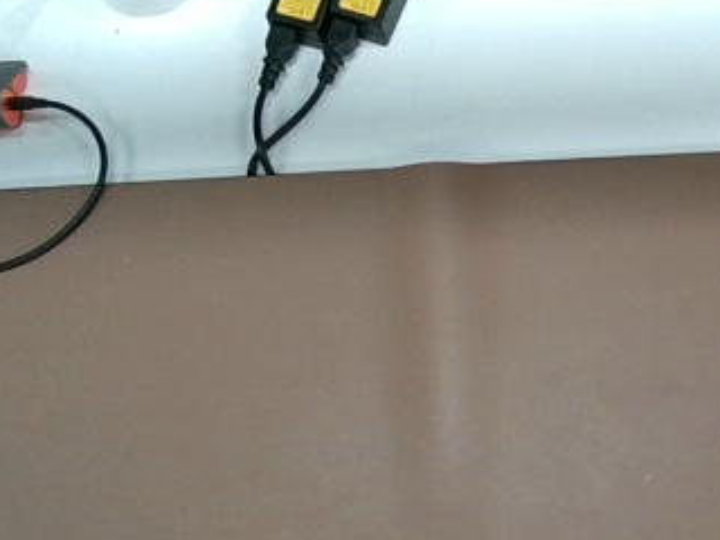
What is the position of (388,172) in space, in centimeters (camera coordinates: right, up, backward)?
(2.2, 7.4, -68.7)

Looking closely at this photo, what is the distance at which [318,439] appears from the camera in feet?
1.974

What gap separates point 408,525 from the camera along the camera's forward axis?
1.875 ft

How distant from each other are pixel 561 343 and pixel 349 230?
0.177 meters

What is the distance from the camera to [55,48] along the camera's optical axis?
28.49 inches

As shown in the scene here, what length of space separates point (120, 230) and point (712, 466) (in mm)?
454

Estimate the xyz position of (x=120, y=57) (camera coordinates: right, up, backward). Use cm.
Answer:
(-17.2, 15.5, -71.3)

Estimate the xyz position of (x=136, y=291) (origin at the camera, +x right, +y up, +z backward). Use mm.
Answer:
(-156, -16, -671)

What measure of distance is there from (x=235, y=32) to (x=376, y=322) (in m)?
0.249

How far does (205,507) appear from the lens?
59.7 centimetres

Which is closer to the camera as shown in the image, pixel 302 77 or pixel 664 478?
pixel 664 478

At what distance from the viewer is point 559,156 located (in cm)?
67.3

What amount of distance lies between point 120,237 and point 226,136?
10.7cm

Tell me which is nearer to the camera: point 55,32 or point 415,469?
point 415,469

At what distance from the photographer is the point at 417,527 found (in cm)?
57.0

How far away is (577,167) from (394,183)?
0.139 m

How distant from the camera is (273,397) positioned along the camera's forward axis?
61.8cm

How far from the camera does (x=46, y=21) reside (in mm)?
733

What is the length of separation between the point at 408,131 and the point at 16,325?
0.308 metres

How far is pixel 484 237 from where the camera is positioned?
0.649 metres
